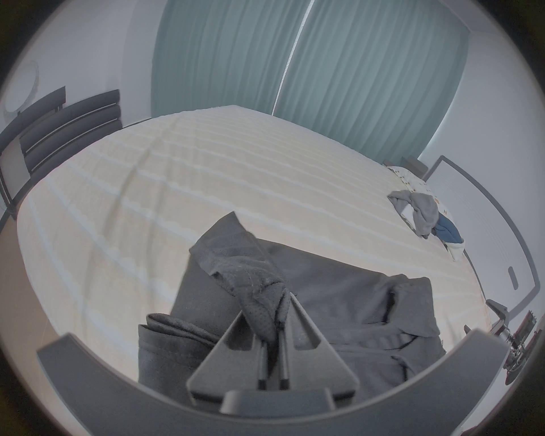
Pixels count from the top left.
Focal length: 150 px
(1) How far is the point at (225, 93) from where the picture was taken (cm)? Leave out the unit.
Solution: 117.3
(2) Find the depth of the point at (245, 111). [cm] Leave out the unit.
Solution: 93.3
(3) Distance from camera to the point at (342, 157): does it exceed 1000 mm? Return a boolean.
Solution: false
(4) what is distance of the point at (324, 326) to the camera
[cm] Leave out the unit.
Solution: 12.6
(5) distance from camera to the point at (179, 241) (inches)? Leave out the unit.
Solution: 6.7
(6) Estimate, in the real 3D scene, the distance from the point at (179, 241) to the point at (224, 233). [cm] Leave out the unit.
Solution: 6.2
